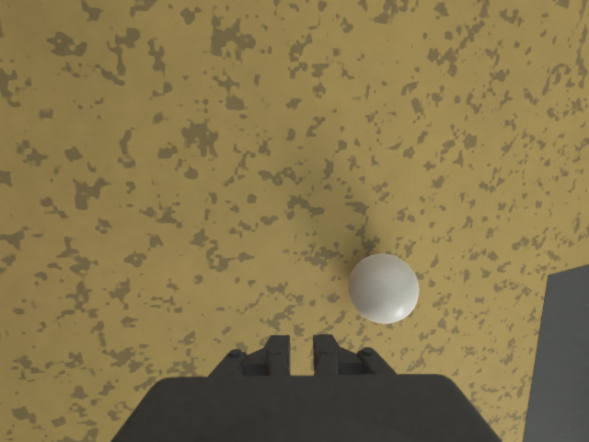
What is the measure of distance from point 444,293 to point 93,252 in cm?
23.7

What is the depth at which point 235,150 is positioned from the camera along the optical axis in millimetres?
193

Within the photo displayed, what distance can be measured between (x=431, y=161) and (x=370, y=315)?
0.107m

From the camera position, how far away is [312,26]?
0.186 metres

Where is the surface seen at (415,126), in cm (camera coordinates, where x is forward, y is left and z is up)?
(22.0, -7.6, 5.9)

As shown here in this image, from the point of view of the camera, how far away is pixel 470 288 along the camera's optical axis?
272mm

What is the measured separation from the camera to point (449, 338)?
0.921 ft

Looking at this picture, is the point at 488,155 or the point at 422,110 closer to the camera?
the point at 422,110

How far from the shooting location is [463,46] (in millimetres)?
214

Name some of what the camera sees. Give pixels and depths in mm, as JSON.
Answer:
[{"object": "ball", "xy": [383, 288], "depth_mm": 200}]

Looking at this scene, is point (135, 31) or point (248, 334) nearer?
point (135, 31)

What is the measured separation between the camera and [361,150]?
21.4cm

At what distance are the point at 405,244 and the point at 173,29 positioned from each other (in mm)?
188

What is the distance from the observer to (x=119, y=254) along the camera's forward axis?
19.1cm

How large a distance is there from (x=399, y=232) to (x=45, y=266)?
0.684 ft

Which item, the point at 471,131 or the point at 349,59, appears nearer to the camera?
the point at 349,59

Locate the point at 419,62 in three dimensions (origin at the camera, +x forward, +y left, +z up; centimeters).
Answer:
(20.9, -7.4, 9.4)

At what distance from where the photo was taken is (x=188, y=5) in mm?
168
